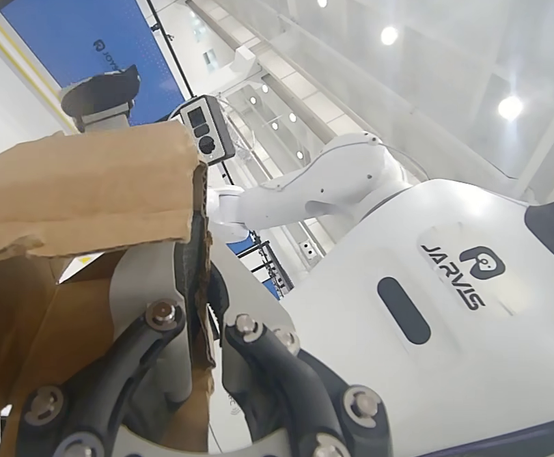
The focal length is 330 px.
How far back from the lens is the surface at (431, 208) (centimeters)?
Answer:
Estimated at 38.6 centimeters.
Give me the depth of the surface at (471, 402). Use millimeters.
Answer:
It's 295 millimeters away.
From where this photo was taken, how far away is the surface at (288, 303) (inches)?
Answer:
17.6 inches, roughly.
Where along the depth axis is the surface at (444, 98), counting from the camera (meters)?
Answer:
It's about 4.851 meters away.
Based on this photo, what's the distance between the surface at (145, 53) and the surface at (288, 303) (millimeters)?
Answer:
2904 millimeters
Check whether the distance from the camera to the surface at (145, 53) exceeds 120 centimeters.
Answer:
Yes
